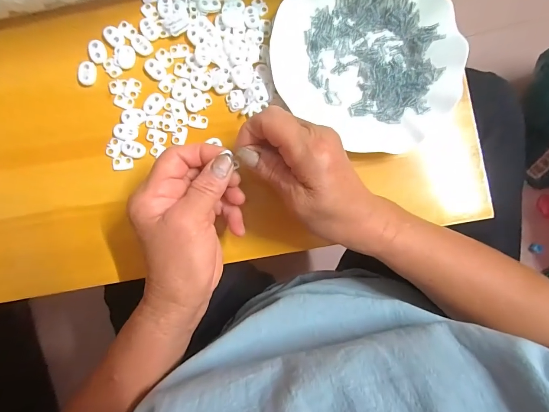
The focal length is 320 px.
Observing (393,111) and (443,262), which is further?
(393,111)

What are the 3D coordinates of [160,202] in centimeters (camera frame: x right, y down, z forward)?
(-8.1, -0.4, 23.2)

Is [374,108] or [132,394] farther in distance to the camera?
[374,108]

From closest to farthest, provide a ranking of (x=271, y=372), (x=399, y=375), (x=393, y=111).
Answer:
1. (x=399, y=375)
2. (x=271, y=372)
3. (x=393, y=111)

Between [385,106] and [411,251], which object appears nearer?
[411,251]

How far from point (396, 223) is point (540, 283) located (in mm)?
140

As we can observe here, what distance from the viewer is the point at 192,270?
227 mm

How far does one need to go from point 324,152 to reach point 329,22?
178 millimetres

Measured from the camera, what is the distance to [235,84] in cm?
30.9

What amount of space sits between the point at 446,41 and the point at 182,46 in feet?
0.856

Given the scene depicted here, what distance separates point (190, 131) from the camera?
0.312 metres

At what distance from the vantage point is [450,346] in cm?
21.4

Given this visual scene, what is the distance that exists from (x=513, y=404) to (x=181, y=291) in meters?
0.207

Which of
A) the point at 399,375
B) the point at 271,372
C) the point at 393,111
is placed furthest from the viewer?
the point at 393,111

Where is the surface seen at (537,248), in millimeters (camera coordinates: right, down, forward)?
(688, 107, 820)

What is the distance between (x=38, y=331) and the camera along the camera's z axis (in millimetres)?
781

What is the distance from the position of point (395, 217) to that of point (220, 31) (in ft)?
0.793

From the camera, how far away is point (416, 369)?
0.199 meters

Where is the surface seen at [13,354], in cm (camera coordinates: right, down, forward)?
(-54.1, 30.5, 70.5)

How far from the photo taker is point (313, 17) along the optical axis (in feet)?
0.999

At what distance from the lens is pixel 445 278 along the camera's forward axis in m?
0.259

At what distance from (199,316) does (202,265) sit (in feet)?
0.176

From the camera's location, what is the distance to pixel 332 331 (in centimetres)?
27.0
